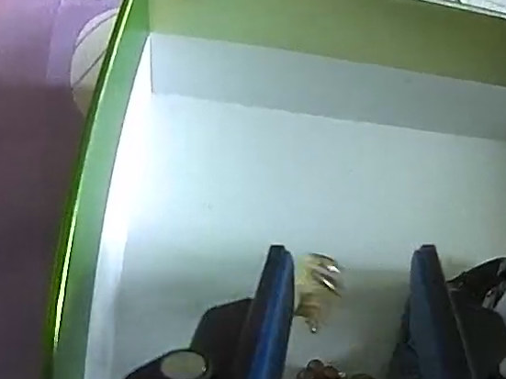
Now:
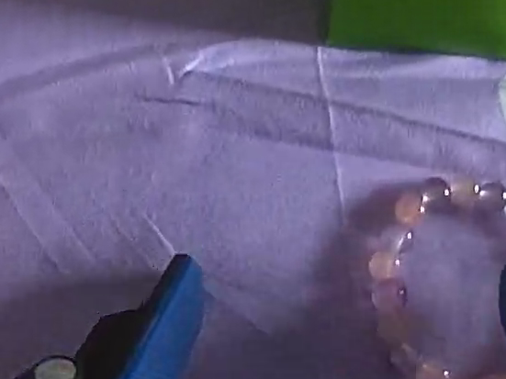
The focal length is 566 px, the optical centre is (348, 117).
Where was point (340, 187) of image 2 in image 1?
out of view
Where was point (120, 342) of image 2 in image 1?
on the gripper
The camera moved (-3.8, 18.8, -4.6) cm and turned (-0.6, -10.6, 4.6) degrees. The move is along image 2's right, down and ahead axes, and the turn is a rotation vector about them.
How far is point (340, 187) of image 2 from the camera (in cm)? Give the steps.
In image 1: out of view, so can't triangulate
Depth ≈ 14.0 cm
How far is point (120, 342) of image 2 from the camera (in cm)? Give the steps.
In image 1: it moves with the camera, so can't triangulate
Depth ≈ 8.3 cm
